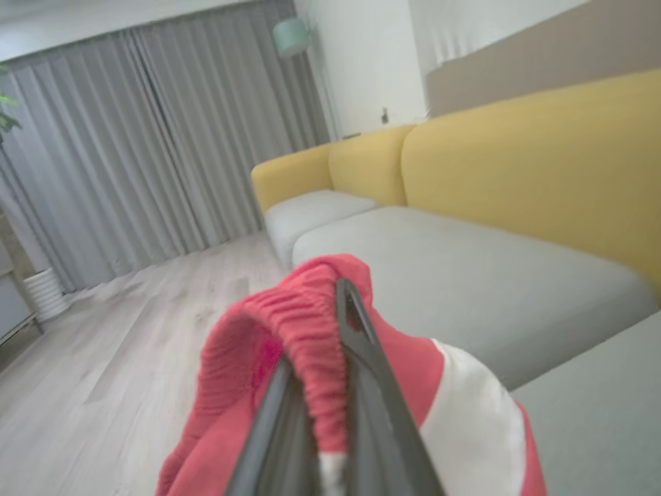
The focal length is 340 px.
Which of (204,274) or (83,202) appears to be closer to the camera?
(204,274)

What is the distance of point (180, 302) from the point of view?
2.137m

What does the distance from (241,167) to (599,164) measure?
3147 millimetres

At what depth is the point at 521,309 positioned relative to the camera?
0.596 meters

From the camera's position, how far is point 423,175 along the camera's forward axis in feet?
4.593

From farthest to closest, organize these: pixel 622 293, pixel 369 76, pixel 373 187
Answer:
pixel 369 76 → pixel 373 187 → pixel 622 293

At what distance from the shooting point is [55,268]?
310.6cm

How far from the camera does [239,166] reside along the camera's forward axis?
3.406 meters

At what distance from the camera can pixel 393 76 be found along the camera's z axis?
6.445 ft

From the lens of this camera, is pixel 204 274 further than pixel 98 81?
No

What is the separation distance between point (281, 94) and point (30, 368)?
2.958 meters

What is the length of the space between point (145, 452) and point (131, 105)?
3079mm

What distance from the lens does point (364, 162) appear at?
193.3cm

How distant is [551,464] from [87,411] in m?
1.562

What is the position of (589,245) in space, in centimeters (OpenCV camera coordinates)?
(59.2, -0.6, 75.5)

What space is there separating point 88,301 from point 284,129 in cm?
235.5

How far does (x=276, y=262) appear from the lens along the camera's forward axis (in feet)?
7.825

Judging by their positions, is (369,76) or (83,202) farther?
(83,202)

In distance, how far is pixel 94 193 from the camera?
3103 mm

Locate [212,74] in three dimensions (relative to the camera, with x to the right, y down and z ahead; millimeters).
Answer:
(-1098, -1620, 3169)

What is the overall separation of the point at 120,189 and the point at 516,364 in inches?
139.56

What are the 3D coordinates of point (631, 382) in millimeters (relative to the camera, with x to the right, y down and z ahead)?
(351, 157, 372)

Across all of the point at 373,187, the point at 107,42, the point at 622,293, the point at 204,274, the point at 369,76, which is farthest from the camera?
the point at 107,42
